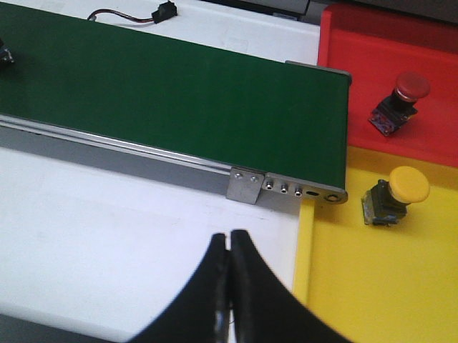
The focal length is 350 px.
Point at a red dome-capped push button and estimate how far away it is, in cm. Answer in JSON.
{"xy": [412, 86], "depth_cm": 39.2}
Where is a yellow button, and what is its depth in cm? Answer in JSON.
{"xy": [409, 185], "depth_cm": 33.1}
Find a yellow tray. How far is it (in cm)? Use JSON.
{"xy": [381, 284], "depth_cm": 35.8}
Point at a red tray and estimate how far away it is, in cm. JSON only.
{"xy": [376, 44], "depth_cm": 54.0}
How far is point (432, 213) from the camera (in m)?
0.403
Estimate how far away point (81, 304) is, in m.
0.328
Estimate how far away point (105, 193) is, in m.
0.386
